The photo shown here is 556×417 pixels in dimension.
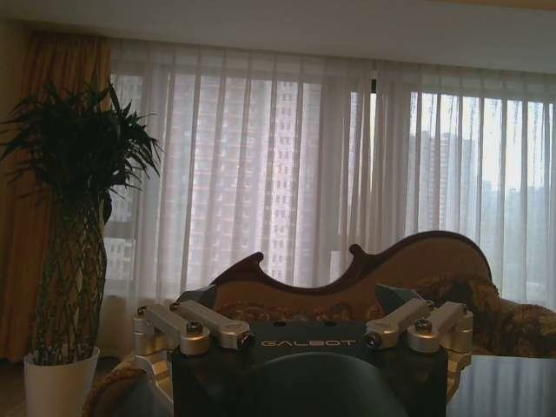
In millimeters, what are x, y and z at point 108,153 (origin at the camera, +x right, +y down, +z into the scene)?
(-886, -301, 1751)

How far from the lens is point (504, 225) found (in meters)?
2.652

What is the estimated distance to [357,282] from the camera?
6.383 feet

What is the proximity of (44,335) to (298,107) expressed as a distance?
6.991ft

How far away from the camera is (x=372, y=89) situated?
2689 millimetres

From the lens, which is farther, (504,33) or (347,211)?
(347,211)

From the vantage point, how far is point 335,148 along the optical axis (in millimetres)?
2607

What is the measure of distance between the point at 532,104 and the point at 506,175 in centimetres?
61.6

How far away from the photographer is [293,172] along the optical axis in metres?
2.577

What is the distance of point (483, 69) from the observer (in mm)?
2721

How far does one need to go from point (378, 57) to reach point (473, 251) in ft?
4.873

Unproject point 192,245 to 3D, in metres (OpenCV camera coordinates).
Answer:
(-0.645, 0.246, 2.510)

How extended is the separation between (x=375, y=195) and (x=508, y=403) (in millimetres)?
2198

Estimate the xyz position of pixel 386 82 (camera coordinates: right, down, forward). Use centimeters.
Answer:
(83.0, -102.0, 268.1)

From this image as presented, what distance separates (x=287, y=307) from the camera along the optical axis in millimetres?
1764

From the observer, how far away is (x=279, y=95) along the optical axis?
2.601 metres

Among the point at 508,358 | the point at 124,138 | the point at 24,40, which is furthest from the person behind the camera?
the point at 24,40

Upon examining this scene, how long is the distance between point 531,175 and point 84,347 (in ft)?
10.807

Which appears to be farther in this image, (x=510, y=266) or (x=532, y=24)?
(x=510, y=266)

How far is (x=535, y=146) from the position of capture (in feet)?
8.872

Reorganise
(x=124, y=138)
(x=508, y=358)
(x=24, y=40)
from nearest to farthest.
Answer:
(x=508, y=358)
(x=124, y=138)
(x=24, y=40)

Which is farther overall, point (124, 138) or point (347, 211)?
point (347, 211)

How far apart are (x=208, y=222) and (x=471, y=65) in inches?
87.74
